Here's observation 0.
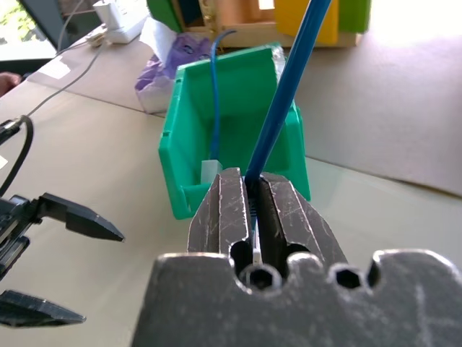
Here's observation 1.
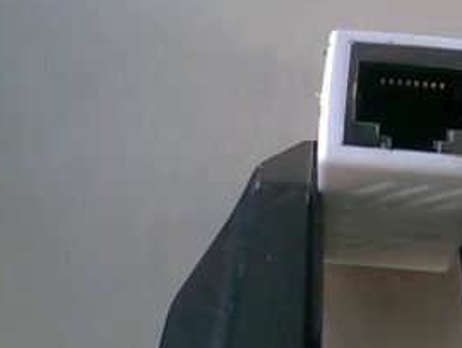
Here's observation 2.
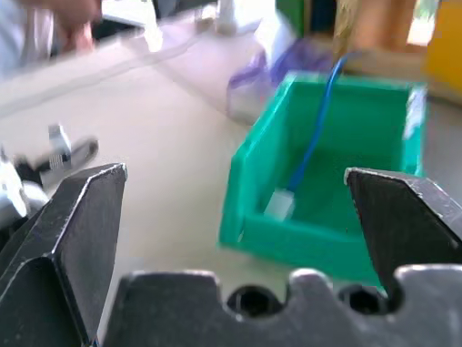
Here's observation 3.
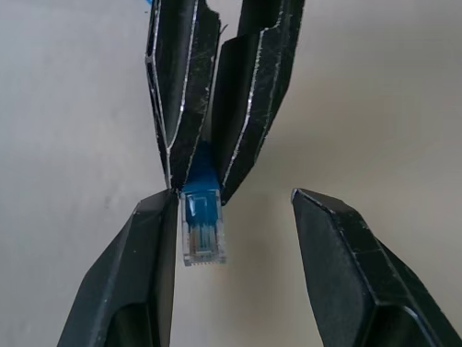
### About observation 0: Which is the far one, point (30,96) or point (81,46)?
point (81,46)

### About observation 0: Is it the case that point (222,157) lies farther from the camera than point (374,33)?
no

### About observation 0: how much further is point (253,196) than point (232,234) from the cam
1.1 inches

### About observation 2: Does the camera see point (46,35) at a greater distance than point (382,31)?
yes

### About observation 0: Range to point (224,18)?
18.3 inches

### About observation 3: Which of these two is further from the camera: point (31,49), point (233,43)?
point (31,49)

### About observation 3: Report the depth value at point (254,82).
3.2 inches

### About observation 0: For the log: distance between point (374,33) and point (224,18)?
9.2 inches

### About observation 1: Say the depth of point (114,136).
4.4 inches

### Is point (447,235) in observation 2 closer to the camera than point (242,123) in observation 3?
yes

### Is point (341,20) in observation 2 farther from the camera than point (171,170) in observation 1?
yes

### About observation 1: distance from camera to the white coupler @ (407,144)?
3.3 inches

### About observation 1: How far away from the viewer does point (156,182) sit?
4.3 inches

